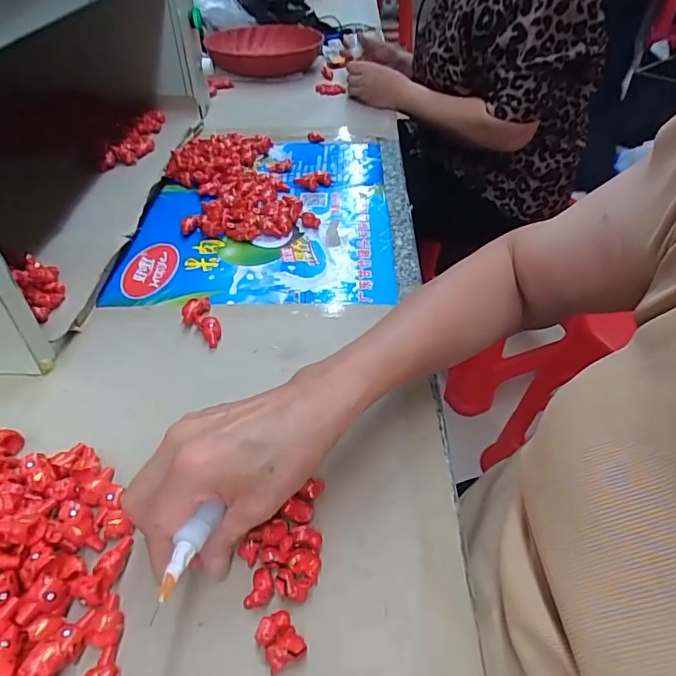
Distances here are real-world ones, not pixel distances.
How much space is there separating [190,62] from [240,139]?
0.16 m

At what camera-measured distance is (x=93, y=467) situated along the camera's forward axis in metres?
0.34

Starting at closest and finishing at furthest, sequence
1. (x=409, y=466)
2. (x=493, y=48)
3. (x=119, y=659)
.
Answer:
(x=119, y=659)
(x=409, y=466)
(x=493, y=48)

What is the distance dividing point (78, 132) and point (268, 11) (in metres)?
0.75

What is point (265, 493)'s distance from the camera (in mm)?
272

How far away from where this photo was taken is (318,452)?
28.1cm

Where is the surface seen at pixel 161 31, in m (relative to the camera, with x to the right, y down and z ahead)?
(-0.234, -0.404, 0.669)

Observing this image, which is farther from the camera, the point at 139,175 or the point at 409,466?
the point at 139,175

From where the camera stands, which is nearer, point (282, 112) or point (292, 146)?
point (292, 146)

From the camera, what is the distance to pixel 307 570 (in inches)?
11.53

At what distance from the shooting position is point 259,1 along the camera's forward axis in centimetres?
120.9

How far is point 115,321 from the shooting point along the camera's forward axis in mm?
472

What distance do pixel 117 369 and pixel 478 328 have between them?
0.29 meters

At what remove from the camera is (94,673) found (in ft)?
0.83

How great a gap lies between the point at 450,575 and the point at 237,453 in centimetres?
15.2

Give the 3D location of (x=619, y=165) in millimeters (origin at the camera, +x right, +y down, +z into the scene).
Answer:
(1181, -723, 2114)

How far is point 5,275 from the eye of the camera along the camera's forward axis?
0.38m

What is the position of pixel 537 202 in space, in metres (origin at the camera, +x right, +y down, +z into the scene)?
(0.375, -0.254, 0.949)

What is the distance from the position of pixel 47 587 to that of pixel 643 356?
0.33 metres

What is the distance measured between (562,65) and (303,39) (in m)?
0.65

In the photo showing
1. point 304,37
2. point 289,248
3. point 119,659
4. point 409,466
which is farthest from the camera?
point 304,37

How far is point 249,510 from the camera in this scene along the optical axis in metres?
0.27

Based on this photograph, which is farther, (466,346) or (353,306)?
(353,306)
